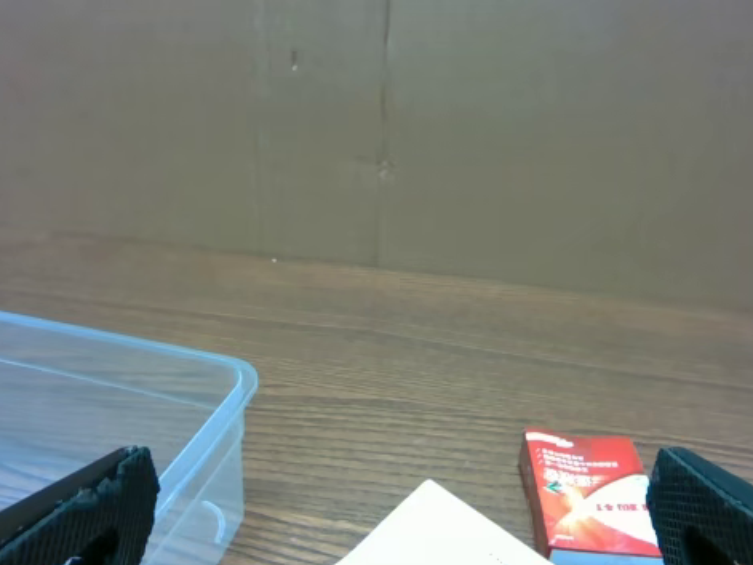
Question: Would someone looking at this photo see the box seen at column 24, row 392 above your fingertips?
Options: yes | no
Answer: yes

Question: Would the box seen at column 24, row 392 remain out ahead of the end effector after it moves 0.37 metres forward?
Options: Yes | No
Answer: No

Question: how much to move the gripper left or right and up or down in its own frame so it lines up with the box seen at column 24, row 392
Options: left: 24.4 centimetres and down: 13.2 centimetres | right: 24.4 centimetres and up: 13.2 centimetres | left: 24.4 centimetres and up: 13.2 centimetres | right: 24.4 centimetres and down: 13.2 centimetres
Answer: left: 24.4 centimetres and down: 13.2 centimetres

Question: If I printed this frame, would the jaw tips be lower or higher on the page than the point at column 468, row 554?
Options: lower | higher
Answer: higher

